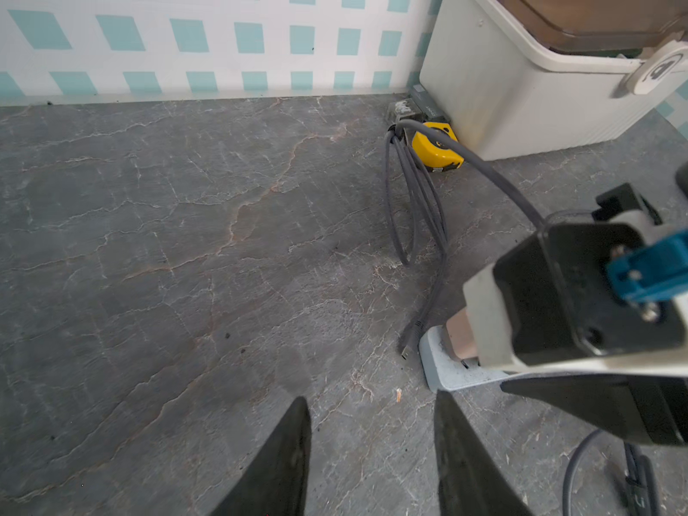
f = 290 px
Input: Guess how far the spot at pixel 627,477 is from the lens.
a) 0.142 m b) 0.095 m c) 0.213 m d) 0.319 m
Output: c) 0.213 m
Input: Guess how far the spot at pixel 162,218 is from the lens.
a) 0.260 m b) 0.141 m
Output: a) 0.260 m
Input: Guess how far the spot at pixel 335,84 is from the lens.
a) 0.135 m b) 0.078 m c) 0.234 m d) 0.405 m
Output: d) 0.405 m
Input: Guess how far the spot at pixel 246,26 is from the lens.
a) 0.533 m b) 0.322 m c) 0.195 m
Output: b) 0.322 m
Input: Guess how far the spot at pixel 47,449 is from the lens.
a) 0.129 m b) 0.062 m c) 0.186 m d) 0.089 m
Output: c) 0.186 m
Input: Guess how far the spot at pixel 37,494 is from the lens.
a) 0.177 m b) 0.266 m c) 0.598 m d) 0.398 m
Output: a) 0.177 m
